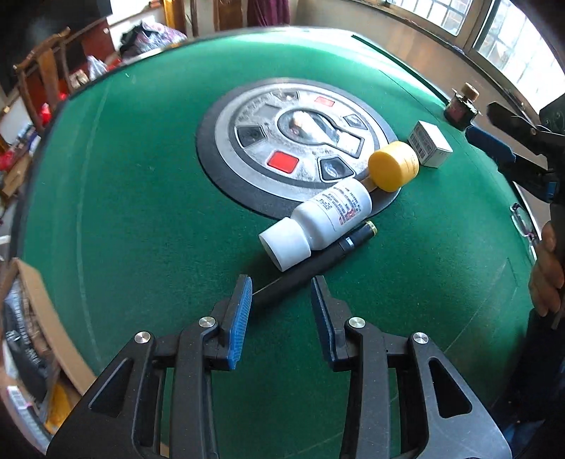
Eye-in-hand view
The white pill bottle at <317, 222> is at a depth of 129 millimeters.
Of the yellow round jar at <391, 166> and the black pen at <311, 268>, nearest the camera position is the black pen.
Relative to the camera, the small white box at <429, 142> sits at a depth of 189 millimeters.
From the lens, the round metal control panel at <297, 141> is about 192 millimeters away.
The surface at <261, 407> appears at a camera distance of 106 millimeters.
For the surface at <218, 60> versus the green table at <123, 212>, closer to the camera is the green table at <123, 212>.
